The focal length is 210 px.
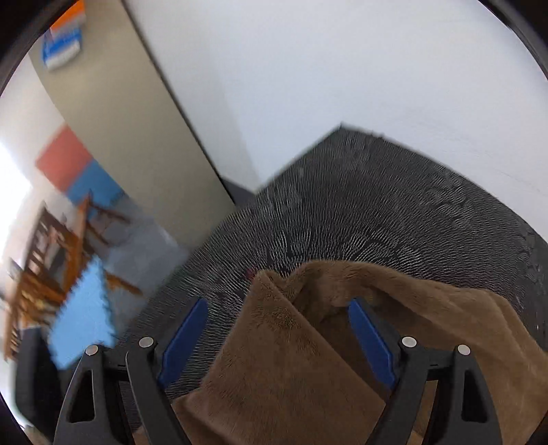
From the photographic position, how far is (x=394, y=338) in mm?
73

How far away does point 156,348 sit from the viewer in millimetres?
64

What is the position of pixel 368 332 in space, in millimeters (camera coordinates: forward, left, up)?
(87, -42, -46)

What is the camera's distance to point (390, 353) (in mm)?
66

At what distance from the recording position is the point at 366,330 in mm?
89

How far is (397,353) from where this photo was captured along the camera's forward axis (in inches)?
2.58

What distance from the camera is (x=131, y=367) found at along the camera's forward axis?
4.9 centimetres

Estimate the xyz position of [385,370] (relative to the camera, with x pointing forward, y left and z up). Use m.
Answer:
(0.064, -0.042, -0.054)

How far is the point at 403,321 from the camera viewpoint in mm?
145

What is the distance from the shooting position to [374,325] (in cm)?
8.5

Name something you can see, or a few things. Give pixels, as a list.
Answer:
- table (377, 212)
- beige pillar (137, 137)
- garment (281, 359)
- blue foam mat (82, 308)
- white wall (343, 68)
